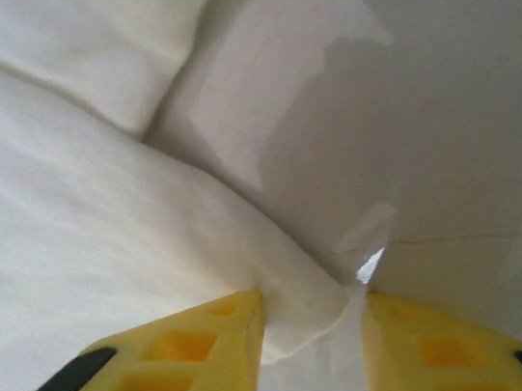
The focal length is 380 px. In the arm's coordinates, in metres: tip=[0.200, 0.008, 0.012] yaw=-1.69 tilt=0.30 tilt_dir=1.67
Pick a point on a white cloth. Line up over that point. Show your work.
White cloth: pixel (121, 237)
Where the gripper would land: (312, 309)
Error right in the image ≈ -0.050 m
Error up in the image ≈ 0.014 m
Image right, in the arm's axes = (cos(yaw), sin(yaw)) = (cos(-1.69), sin(-1.69)) = (-0.119, -0.993)
Image up, in the arm's axes = (-sin(yaw), cos(yaw)) = (0.993, -0.119)
Move = error right × image right + error up × image up = -0.050 × (-0.119, -0.993) + 0.014 × (0.993, -0.119) = (0.020, 0.048) m
New position = tip + move = (0.200, 0.008) + (0.020, 0.048) = (0.220, 0.056) m
Distance to move = √(0.020² + 0.048²) = 0.052 m
Lined up before the move (within 0.02 m)? 0.052 ≥ 0.02, so no
